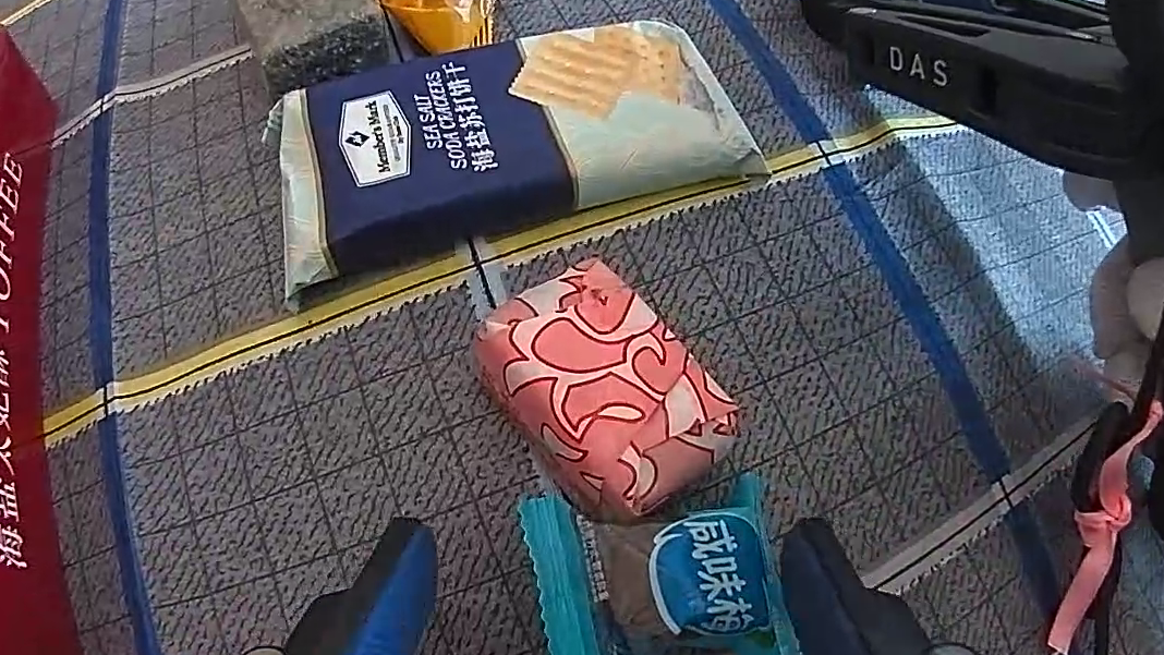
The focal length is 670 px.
Estimate depth: the red packet near x=614, y=401. (in inches) Leave out the unit.
4.8
Does the red packet near x=614, y=401 fit in 2.6 in of space side to side? True or false?
true
